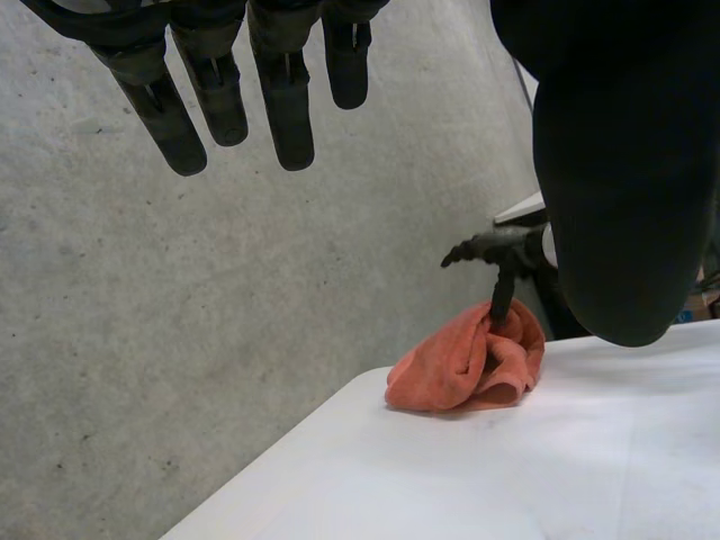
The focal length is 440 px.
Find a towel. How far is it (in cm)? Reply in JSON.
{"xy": [468, 368], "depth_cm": 57.1}
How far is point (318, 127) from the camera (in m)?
1.046
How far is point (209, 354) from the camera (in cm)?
70.5
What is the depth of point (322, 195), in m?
1.001
